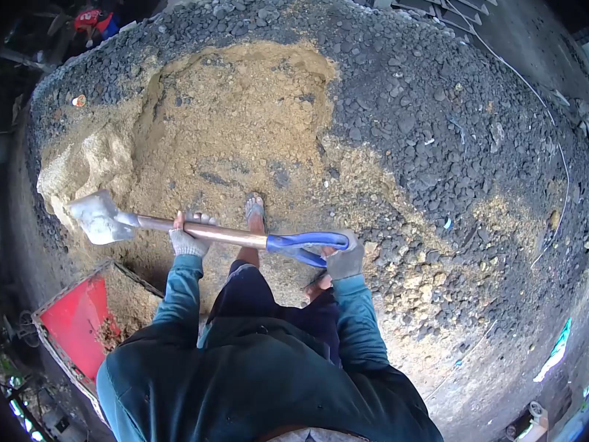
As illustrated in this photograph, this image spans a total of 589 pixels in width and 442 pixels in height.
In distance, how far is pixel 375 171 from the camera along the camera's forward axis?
939mm

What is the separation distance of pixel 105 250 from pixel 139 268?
0.922 ft

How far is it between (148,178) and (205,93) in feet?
1.897

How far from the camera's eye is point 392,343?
1.237 m

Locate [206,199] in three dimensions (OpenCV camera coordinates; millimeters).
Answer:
(-518, -124, 1263)

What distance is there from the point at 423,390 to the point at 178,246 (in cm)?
217.1

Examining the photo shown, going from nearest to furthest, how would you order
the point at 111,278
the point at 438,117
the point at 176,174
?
the point at 438,117 < the point at 111,278 < the point at 176,174

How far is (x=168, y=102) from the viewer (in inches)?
39.04

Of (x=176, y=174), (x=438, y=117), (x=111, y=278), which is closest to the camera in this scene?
(x=438, y=117)

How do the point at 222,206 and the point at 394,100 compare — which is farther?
the point at 222,206

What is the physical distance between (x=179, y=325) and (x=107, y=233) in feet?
1.986

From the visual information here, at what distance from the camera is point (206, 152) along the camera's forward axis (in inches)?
47.71

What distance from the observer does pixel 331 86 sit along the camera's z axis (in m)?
0.834

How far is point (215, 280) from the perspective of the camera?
1279mm

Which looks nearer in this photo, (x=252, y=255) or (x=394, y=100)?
(x=394, y=100)

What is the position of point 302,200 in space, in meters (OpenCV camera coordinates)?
(0.043, -0.107, 1.211)

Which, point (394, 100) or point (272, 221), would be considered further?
point (272, 221)

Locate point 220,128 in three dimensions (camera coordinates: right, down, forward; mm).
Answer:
(-411, -511, 1139)

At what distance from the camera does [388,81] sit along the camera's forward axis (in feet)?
2.278

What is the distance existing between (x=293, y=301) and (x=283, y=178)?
2.312 ft

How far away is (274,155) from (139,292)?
1.000 metres

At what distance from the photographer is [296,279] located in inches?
49.21

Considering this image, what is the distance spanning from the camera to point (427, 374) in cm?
125.0
